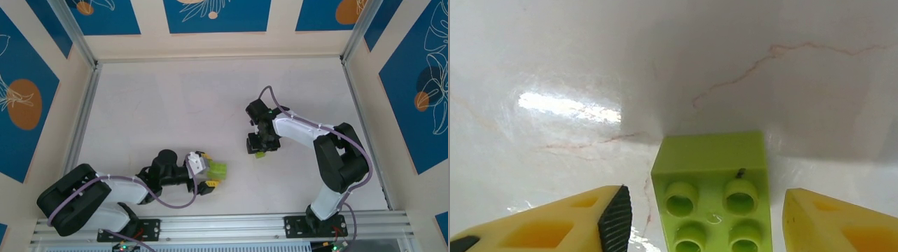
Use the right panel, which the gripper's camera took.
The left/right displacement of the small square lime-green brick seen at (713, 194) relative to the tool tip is 0.2 centimeters to the right.
